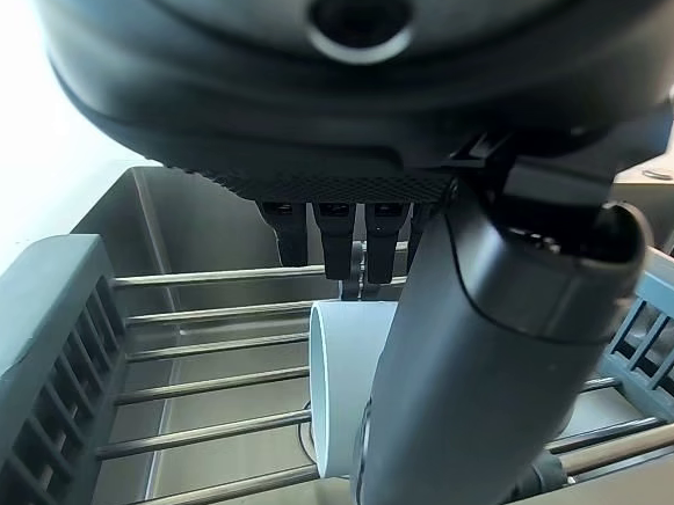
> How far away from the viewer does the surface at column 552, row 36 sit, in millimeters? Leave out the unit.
44
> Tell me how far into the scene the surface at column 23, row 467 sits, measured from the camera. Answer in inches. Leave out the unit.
5.6
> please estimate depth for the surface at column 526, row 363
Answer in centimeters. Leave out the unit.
6.6
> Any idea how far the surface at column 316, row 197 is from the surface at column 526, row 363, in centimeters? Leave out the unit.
6.6
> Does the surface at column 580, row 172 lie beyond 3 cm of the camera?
yep
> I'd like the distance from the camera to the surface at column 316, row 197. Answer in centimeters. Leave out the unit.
10.0
